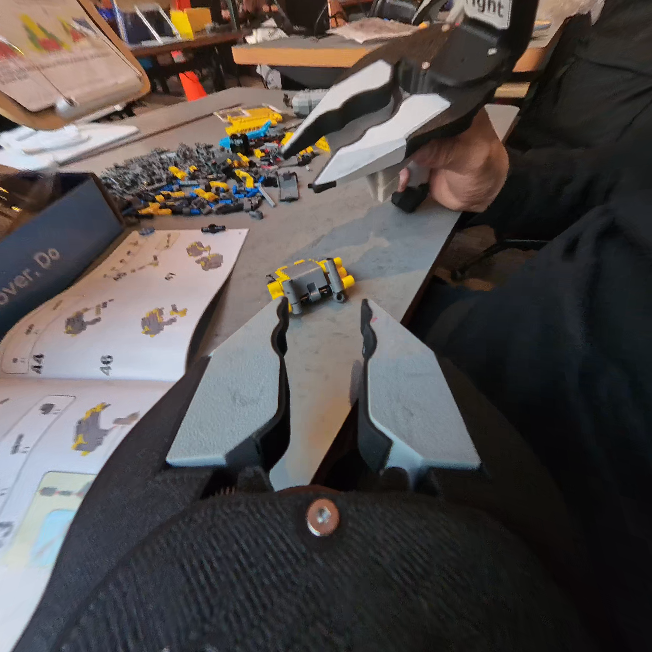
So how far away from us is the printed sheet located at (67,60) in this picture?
Looks like 16.3 inches.
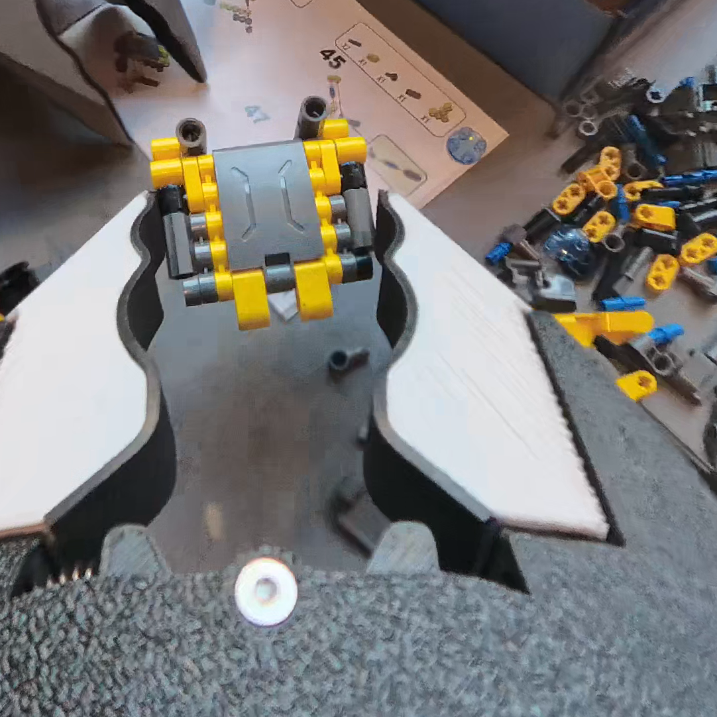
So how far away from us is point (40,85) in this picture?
Looks like 6.9 inches.
